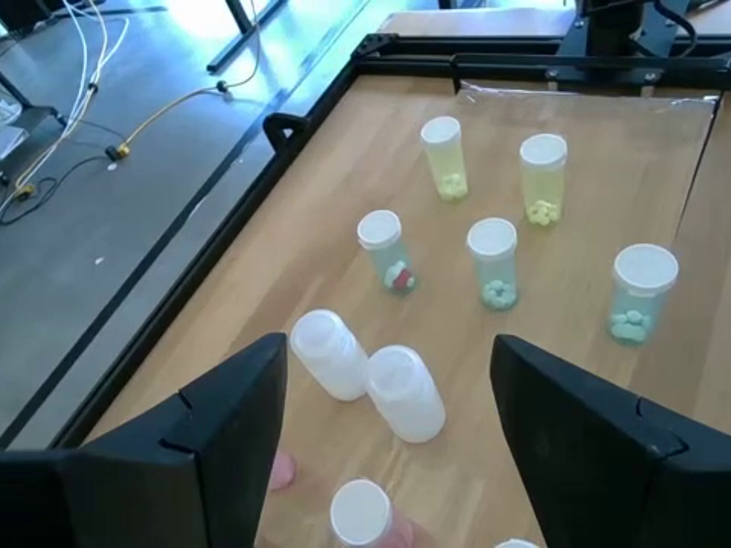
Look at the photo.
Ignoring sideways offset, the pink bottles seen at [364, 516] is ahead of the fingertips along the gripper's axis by 0.064 metres.
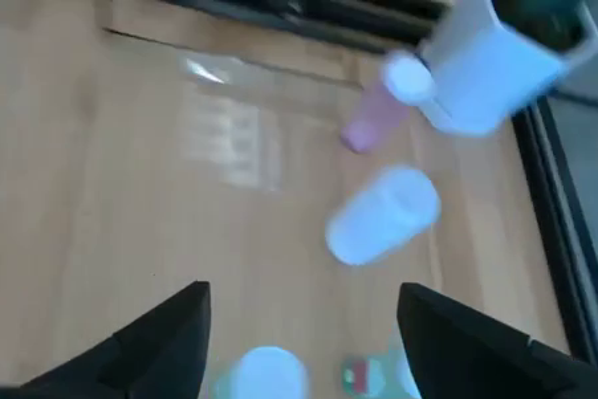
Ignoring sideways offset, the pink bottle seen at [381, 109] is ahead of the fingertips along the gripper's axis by 0.153 metres.
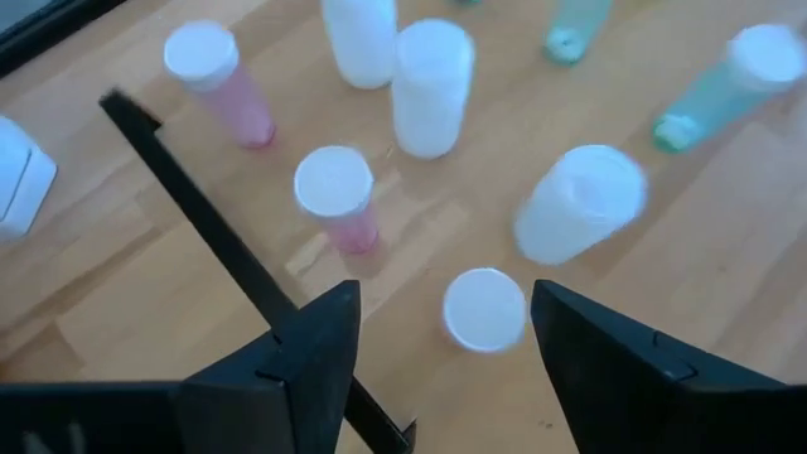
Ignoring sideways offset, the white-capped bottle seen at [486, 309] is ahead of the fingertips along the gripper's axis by 0.017 metres.
